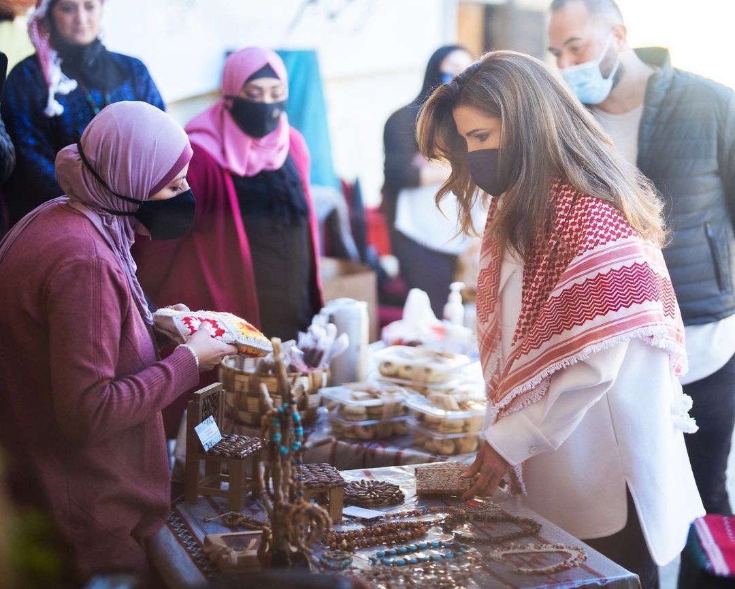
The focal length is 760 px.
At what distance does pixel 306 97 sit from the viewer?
405 cm

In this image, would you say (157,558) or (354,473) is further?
(354,473)

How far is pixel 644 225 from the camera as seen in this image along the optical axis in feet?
5.94

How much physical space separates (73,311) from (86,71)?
126 cm

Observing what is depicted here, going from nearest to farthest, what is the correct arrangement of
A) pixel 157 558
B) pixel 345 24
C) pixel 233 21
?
pixel 157 558 → pixel 233 21 → pixel 345 24

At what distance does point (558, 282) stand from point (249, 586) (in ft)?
3.38

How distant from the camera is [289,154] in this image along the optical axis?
10.8ft

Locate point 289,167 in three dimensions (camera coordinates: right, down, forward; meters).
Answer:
(-0.33, -0.54, 3.22)

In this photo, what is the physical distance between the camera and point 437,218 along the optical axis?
455cm

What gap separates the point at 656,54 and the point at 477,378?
1.39 meters

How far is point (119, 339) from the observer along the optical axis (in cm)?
152

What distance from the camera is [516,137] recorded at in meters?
1.81

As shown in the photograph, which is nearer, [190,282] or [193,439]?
[193,439]

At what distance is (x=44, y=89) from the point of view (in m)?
2.28

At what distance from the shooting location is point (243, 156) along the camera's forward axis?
9.93 feet

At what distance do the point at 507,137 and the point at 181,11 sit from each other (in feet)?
6.82

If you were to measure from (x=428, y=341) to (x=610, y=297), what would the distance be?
53.4 inches

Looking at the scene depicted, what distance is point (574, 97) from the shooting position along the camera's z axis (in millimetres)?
1888

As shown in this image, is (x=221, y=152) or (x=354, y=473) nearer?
(x=354, y=473)

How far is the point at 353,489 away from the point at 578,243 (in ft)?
2.54

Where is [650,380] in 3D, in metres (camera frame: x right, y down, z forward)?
(0.65, 0.20, 1.74)

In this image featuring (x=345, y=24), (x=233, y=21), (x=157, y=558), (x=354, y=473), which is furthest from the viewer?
(x=345, y=24)

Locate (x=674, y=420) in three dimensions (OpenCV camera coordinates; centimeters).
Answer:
(74, 30, 182)
